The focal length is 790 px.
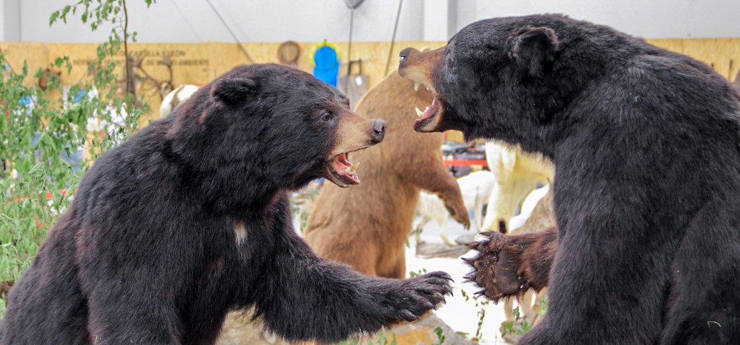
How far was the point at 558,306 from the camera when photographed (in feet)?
5.97

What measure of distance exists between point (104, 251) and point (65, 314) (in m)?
0.24

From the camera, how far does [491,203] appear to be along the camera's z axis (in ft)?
21.1

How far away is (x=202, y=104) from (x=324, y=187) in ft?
8.82

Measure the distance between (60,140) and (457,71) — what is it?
2.71m

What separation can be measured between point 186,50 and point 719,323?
965 cm

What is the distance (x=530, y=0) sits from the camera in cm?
557

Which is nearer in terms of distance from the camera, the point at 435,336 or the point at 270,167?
the point at 270,167

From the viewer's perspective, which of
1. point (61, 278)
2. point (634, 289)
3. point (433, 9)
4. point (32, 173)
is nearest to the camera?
point (634, 289)

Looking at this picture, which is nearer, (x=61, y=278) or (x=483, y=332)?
(x=61, y=278)

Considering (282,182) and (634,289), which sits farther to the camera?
(282,182)

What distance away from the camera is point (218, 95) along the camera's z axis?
6.85ft

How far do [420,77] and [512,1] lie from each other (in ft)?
10.7

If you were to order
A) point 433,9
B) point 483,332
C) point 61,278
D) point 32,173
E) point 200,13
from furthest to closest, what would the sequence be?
1. point 200,13
2. point 433,9
3. point 483,332
4. point 32,173
5. point 61,278

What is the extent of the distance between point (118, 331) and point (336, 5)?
9231 millimetres

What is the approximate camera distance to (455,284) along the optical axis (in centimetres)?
613

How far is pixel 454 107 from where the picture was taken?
7.43ft

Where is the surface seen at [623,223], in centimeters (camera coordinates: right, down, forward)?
(56, 11, 175)

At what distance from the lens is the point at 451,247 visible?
877 centimetres

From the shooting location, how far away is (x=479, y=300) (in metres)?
5.77

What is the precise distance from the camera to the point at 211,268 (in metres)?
2.13

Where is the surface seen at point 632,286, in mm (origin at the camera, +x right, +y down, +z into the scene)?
(585, 254, 1755)

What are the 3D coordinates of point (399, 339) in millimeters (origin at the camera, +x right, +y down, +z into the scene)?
(164, 936, 4426)
